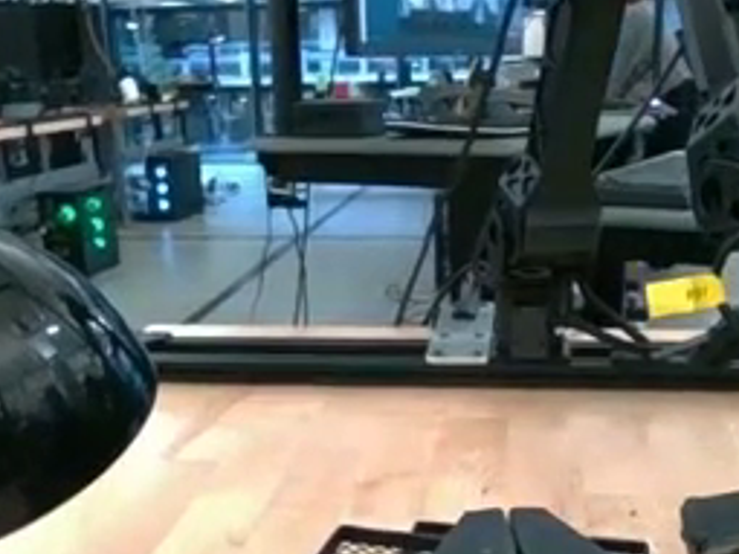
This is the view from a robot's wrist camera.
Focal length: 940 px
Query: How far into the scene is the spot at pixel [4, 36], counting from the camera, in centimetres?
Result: 467.3 centimetres.
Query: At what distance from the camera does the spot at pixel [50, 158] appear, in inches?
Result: 191.1 inches.
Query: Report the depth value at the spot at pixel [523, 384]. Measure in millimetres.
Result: 735 millimetres.
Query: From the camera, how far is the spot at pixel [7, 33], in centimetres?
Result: 468.0 centimetres.
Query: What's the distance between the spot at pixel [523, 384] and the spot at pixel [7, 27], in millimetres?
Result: 4531 millimetres.
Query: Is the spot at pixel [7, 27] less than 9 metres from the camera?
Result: Yes.
